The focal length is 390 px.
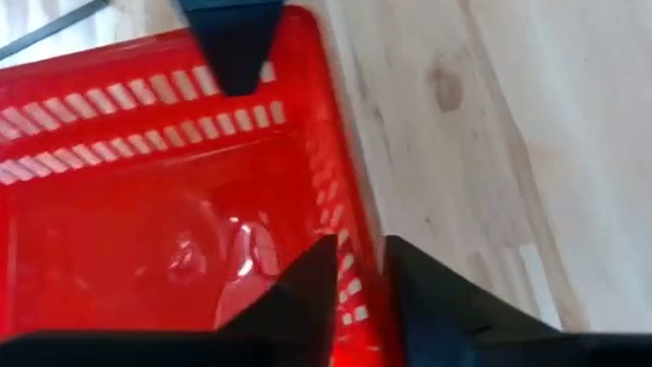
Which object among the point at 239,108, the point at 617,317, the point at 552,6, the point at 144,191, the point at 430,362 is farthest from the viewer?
the point at 552,6

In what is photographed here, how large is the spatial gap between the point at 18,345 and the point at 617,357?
5.4 centimetres

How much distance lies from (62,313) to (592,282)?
27.8 cm

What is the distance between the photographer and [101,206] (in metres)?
0.191

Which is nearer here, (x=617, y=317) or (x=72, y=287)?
(x=72, y=287)

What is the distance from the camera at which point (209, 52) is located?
0.115 metres

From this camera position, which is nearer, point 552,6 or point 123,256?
point 123,256

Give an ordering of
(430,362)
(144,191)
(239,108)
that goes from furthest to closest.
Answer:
(144,191) → (239,108) → (430,362)

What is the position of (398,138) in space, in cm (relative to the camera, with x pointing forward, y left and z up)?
(26.9, -4.9, 3.1)

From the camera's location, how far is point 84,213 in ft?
0.628

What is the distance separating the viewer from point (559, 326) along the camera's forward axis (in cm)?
22.2

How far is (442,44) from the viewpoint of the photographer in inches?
10.52

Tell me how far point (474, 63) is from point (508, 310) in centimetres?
22.8

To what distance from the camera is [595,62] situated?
0.234m

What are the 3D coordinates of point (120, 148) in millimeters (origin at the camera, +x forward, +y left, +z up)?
(182, 95, 16)

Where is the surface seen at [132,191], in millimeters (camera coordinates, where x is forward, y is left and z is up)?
(191, 94, -4)

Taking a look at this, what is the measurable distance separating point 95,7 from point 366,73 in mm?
296

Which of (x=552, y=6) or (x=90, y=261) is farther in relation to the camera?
(x=552, y=6)

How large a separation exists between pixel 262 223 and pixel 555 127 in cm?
18.5

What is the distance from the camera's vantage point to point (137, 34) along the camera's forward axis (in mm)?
366

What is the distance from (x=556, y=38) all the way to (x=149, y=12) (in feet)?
1.108

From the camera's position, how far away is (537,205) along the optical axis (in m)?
0.234

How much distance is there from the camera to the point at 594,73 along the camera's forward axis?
23.3 cm
